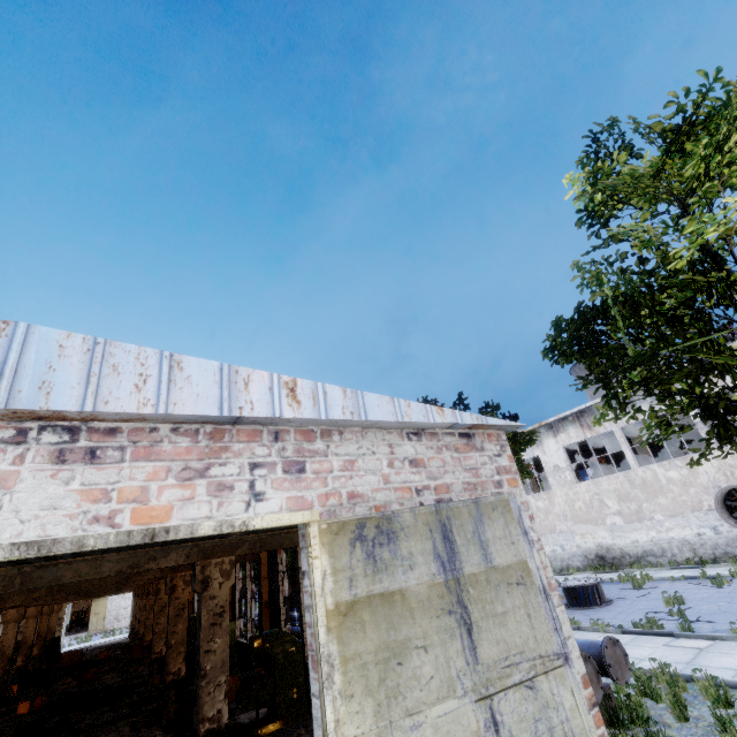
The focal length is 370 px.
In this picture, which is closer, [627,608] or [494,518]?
[494,518]

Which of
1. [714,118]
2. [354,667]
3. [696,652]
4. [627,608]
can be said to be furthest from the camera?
[627,608]

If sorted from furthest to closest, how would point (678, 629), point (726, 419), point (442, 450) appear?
point (678, 629)
point (726, 419)
point (442, 450)

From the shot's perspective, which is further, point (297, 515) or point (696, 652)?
point (696, 652)

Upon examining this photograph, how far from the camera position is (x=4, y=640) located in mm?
17703

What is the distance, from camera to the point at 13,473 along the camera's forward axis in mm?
2805

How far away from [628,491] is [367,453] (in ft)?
83.1

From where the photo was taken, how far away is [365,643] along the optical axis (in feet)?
11.1

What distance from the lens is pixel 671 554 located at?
20.8 m

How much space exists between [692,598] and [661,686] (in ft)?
29.0

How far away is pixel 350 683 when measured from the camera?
3.21 m

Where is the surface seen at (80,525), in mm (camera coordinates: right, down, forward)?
(-2240, 1221, 2861)

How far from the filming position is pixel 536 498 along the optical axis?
27984 mm

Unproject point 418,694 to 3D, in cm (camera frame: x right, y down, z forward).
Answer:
(45, 296, 334)

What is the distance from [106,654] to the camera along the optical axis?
89.7ft

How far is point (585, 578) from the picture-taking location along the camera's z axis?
16922 millimetres

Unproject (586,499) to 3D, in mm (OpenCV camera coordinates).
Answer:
(14749, 8834, 24906)

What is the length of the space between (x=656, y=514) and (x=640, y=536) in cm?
172

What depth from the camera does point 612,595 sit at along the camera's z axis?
55.1 feet

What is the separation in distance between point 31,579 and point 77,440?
20.3 feet

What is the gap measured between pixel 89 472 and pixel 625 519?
2825cm

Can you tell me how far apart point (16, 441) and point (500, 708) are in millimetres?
4878

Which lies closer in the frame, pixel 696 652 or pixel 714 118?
pixel 714 118
